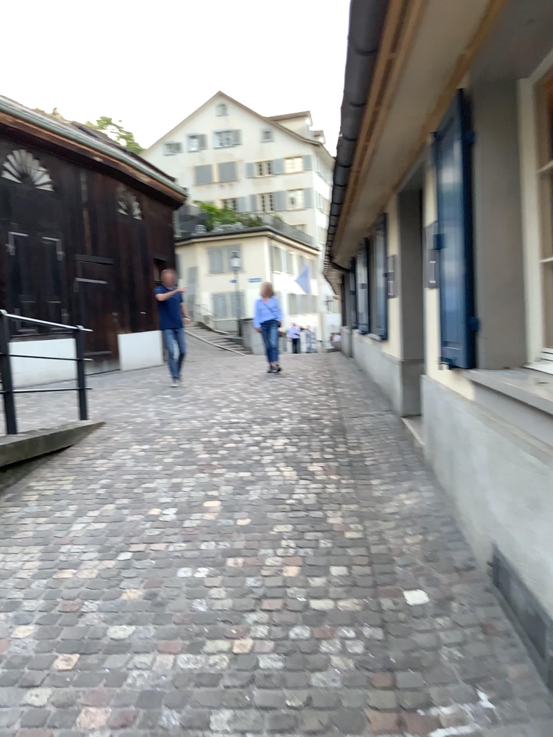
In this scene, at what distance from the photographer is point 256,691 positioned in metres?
2.09

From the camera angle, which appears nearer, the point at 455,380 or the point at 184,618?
the point at 184,618

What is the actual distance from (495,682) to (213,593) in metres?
1.23

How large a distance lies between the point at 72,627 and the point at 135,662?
0.40m

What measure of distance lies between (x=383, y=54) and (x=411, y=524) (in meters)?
2.34

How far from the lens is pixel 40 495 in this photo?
4.12 meters

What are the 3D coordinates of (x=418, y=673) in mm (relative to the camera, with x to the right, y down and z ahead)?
(492, 1083, 2129)

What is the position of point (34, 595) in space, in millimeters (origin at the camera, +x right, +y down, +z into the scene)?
(-1097, 1074, 2807)

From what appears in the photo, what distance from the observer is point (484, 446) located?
8.36 ft

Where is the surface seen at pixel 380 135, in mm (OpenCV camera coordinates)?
(652, -1399, 3826)

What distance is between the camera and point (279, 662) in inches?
88.0

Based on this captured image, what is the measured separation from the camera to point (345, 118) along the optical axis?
3881 millimetres

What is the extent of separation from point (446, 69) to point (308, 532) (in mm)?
2382

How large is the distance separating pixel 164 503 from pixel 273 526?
0.81m

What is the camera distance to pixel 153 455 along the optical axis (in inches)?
194

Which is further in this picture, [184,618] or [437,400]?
[437,400]

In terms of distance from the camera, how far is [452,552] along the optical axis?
2.92 m

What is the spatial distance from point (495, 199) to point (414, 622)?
1808 mm

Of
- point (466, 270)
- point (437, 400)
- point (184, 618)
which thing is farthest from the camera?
point (437, 400)

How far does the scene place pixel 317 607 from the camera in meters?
2.58

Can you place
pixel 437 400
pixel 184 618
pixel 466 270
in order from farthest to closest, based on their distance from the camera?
pixel 437 400, pixel 466 270, pixel 184 618

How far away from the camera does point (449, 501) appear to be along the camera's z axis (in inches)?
132
